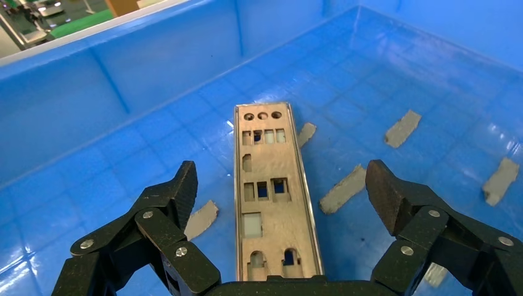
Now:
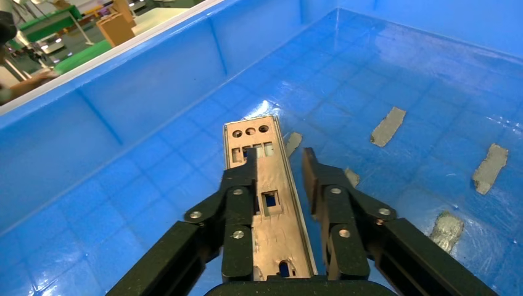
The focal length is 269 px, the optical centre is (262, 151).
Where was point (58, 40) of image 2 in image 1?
[57, 4]
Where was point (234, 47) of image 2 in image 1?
[254, 29]
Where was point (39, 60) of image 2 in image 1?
[35, 22]
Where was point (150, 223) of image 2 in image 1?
hidden
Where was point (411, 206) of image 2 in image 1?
hidden
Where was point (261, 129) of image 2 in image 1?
[273, 115]
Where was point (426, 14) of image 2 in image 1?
[449, 23]
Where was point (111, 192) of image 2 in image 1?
[113, 161]
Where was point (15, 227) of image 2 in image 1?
[8, 186]
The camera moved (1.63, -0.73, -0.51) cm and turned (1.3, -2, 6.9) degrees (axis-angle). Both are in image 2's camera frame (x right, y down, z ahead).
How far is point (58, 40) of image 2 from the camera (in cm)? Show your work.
Same point in image 1: (57, 4)
Lens distortion: small
Without the rotation = (57, 4) rotated by (-1.3, 2, -6.9) degrees = (59, 40)
Disparity in x = 59 − 58 = 1 px, too small to triangulate
Estimated depth ≈ 355.4 cm
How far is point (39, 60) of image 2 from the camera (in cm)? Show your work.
Same point in image 1: (35, 22)
Lens distortion: small
Without the rotation = (35, 22) rotated by (-1.3, 2, -6.9) degrees = (40, 59)
Disparity in x = 40 − 39 = 1 px, too small to triangulate
Estimated depth ≈ 326.5 cm
